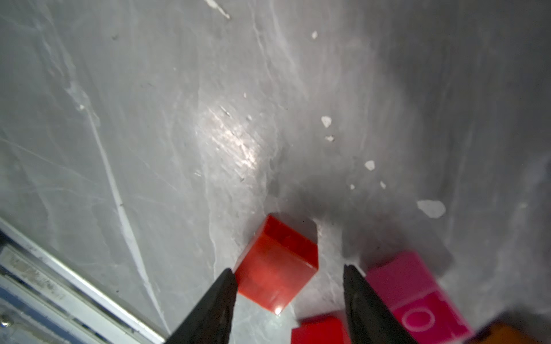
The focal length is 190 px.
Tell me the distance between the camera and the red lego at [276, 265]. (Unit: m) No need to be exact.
approximately 0.09 meters
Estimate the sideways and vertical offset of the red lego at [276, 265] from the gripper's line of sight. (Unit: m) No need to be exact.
0.01 meters left, 0.01 meters up
